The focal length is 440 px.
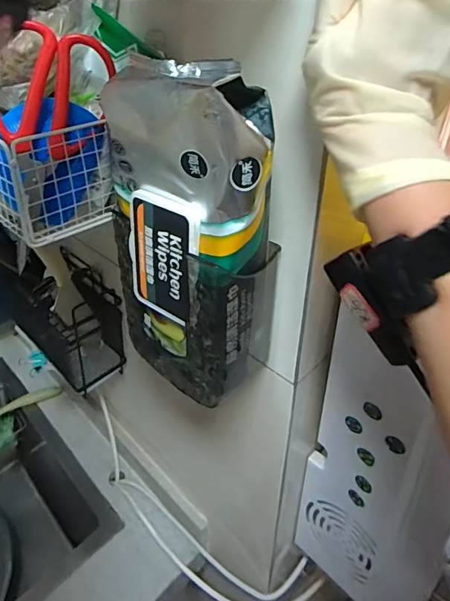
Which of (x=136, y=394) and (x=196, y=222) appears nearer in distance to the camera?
(x=196, y=222)

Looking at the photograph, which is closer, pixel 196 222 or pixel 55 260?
pixel 196 222

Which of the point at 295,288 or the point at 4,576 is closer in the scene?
the point at 295,288

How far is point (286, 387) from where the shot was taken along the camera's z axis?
415 mm

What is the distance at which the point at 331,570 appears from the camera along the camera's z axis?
1.906 feet

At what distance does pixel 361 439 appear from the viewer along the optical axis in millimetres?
444

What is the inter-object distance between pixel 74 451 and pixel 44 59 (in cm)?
68.3

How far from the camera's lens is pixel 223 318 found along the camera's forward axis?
0.321 meters

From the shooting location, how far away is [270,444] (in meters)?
0.479

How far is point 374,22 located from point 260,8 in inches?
3.37

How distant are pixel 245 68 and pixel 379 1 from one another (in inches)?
3.76

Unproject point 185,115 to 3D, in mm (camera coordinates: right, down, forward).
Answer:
(-23, -108, 237)

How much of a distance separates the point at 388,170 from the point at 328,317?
0.204 m

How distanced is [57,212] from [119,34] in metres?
0.156

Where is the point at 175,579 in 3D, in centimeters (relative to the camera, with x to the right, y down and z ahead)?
(-7.1, 35.0, 66.0)

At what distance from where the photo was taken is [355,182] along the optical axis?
0.729 ft

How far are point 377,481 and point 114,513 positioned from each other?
1.424 ft

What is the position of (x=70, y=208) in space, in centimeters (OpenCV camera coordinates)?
(-12.3, -7.4, 33.0)

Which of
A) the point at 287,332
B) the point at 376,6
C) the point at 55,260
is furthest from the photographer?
the point at 55,260

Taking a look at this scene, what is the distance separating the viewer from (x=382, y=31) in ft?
0.679

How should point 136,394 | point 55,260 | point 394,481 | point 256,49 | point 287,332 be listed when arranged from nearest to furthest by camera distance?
point 256,49, point 287,332, point 394,481, point 55,260, point 136,394

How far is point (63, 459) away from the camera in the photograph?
813 mm

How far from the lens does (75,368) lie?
1.949 ft
